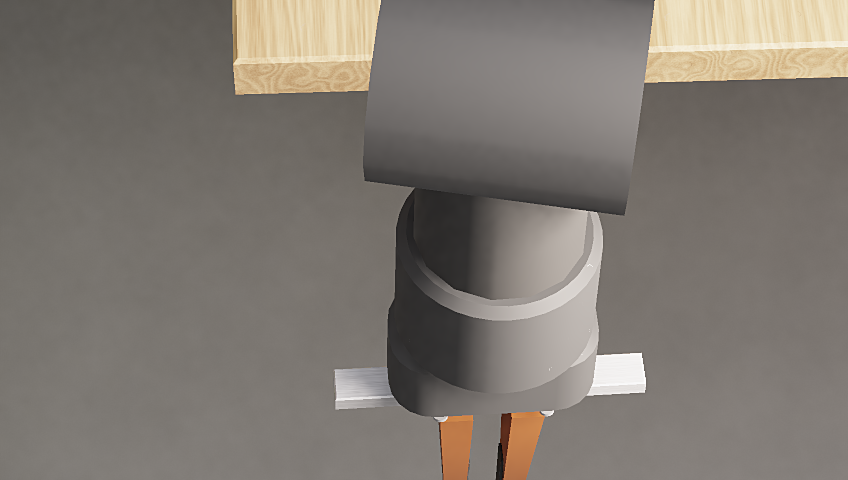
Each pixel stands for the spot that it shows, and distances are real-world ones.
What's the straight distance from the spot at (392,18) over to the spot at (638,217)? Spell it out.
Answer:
One hundred nineteen centimetres.
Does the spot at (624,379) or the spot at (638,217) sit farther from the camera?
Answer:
The spot at (638,217).
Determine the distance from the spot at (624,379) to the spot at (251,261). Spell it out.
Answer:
One hundred two centimetres.
